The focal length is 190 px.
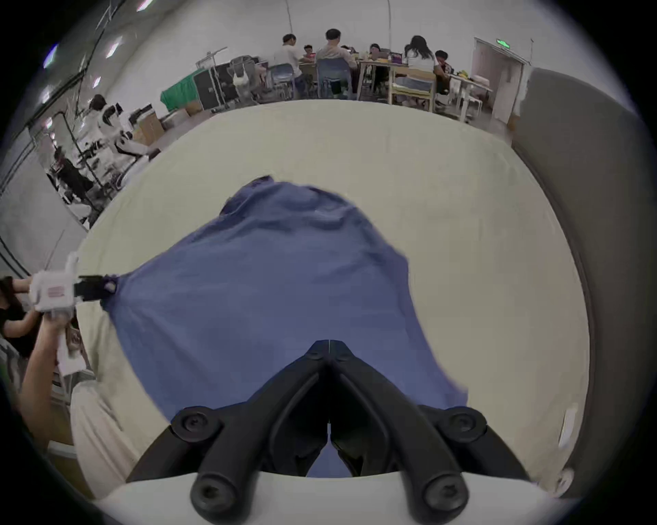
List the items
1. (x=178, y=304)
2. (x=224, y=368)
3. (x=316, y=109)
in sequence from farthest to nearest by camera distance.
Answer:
(x=316, y=109) > (x=178, y=304) > (x=224, y=368)

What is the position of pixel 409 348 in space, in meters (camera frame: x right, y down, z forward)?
(0.096, 0.101, 0.204)

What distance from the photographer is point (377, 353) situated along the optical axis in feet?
0.670

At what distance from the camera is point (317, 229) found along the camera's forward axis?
30.3 cm

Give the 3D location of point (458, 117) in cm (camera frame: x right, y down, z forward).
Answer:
(216.3, -241.8, 214.6)

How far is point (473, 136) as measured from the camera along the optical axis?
559 mm

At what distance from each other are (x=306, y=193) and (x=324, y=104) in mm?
803

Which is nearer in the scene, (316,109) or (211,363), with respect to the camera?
(211,363)

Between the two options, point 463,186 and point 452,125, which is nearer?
point 463,186

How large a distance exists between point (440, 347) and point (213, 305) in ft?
1.012

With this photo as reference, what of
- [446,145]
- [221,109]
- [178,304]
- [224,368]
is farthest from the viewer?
[221,109]

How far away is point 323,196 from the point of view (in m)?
0.344

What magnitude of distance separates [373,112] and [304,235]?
740 mm

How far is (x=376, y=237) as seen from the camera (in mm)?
289

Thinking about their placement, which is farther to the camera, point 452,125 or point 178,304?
point 452,125

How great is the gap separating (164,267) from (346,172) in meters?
0.422

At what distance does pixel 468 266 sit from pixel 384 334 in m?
0.177

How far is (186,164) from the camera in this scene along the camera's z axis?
543 millimetres

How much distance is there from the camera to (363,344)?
8.31 inches

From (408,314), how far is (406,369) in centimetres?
6.9

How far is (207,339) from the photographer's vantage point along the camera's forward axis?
218mm

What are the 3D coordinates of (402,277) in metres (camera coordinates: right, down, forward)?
(0.102, 0.019, 0.254)

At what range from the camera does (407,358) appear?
19.8 centimetres
